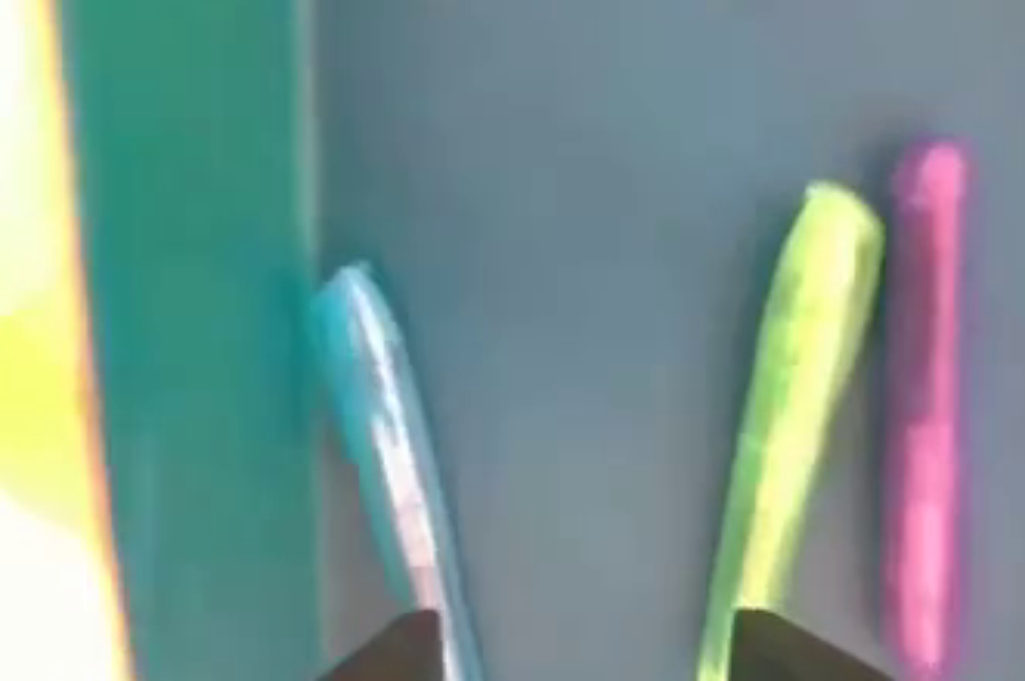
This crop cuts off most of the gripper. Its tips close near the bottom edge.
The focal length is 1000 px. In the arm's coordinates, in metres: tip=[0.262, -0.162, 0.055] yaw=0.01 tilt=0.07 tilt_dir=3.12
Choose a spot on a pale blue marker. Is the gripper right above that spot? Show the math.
Pale blue marker: at (391, 493)
Where the gripper would land: (586, 457)
Gap right in the image ≈ -0.032 m
Gap up in the image ≈ -0.004 m
Image right, in the arm's axes = (cos(yaw), sin(yaw)) = (cos(0.01), sin(0.01)) = (1.000, 0.010)
Image up, in the arm's axes = (-sin(yaw), cos(yaw)) = (-0.010, 1.000)
Move = gap right · image right + gap up · image up = -0.032 · (1.000, 0.010) + (-0.004) · (-0.010, 1.000) = (-0.032, -0.004) m
New position = tip + move = (0.262, -0.162) + (-0.032, -0.004) = (0.230, -0.166) m
Length of the move = √((-0.032)² + (-0.004)²) = 0.032 m
Lined up (within 0.02 m)? 0.032 ≥ 0.02, so no
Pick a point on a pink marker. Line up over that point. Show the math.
Pink marker: at (930, 385)
Where the gripper would land: (586, 457)
Gap right in the image ≈ 0.053 m
Gap up in the image ≈ 0.015 m
Image right, in the arm's axes = (cos(yaw), sin(yaw)) = (cos(0.01), sin(0.01)) = (1.000, 0.010)
Image up, in the arm's axes = (-sin(yaw), cos(yaw)) = (-0.010, 1.000)
Move = gap right · image right + gap up · image up = 0.053 · (1.000, 0.010) + 0.015 · (-0.010, 1.000) = (0.053, 0.016) m
New position = tip + move = (0.262, -0.162) + (0.053, 0.016) = (0.315, -0.146) m
Length of the move = √(0.053² + 0.016²) = 0.055 m
Lined up before moving (within 0.02 m)? 0.055 ≥ 0.02, so no
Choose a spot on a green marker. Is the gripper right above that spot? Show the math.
Green marker: at (791, 428)
Where the gripper would land: (586, 457)
Gap right in the image ≈ 0.031 m
Gap up in the image ≈ 0.010 m
Image right, in the arm's axes = (cos(yaw), sin(yaw)) = (cos(0.01), sin(0.01)) = (1.000, 0.010)
Image up, in the arm's axes = (-sin(yaw), cos(yaw)) = (-0.010, 1.000)
Move = gap right · image right + gap up · image up = 0.031 · (1.000, 0.010) + 0.010 · (-0.010, 1.000) = (0.031, 0.010) m
New position = tip + move = (0.262, -0.162) + (0.031, 0.010) = (0.293, -0.152) m
Length of the move = √(0.031² + 0.010²) = 0.033 m
Lined up (within 0.02 m)? 0.033 ≥ 0.02, so no
